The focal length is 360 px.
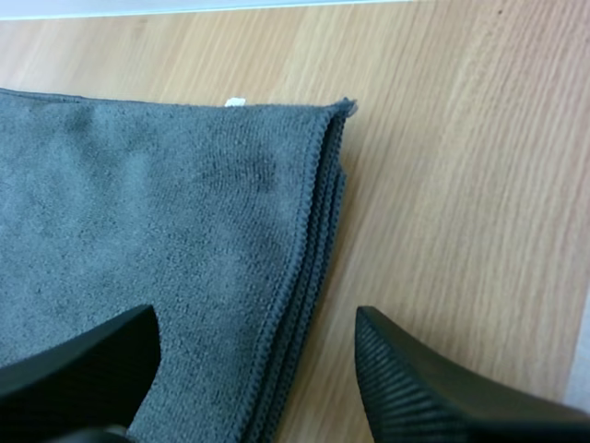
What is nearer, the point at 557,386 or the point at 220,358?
the point at 557,386

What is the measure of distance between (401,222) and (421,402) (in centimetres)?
7.5

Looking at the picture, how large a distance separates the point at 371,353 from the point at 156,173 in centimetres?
13.3

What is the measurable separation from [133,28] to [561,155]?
26.4 centimetres

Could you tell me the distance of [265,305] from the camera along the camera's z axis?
0.130m

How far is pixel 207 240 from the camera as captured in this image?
0.499 feet

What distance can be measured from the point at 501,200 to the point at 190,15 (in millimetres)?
209

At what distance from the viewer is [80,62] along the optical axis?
0.859 feet

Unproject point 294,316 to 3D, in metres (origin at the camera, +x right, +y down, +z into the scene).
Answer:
(-0.002, 0.033, 0.128)

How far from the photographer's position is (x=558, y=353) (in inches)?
3.95

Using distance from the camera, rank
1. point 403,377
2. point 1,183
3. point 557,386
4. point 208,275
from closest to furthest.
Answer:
point 403,377 → point 557,386 → point 208,275 → point 1,183

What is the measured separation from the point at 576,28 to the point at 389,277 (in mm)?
108

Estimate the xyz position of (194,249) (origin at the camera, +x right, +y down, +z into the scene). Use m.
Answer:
(-0.045, 0.011, 0.154)

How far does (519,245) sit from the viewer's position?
0.112m

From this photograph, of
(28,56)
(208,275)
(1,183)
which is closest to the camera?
(208,275)

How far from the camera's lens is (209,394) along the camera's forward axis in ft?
0.429

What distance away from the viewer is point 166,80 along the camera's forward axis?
0.212 m

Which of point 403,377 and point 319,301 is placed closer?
point 403,377

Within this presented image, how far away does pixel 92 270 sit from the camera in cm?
17.7

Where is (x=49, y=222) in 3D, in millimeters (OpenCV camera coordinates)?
(-144, -1, 204)

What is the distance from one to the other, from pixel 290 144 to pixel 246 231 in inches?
1.51

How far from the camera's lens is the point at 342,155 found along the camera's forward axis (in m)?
0.148

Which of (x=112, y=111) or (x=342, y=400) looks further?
(x=112, y=111)
